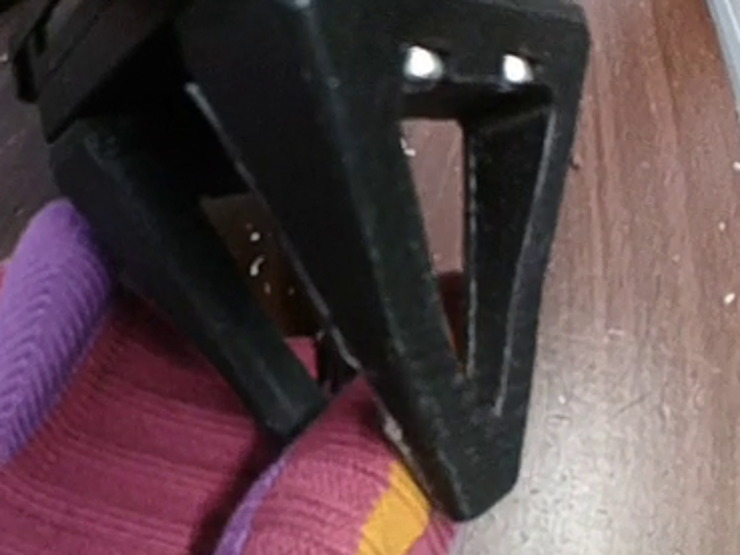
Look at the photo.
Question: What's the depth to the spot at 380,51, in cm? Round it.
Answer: Around 6 centimeters.

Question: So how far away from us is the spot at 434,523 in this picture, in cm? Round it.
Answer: Around 9 centimeters.

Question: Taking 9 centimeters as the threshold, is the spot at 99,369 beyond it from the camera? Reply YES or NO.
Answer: YES.

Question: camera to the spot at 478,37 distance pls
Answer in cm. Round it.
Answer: Around 7 centimeters.

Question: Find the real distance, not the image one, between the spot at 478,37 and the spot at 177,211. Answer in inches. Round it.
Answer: Around 2 inches.

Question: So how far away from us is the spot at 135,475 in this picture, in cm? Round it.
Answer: Around 11 centimeters.

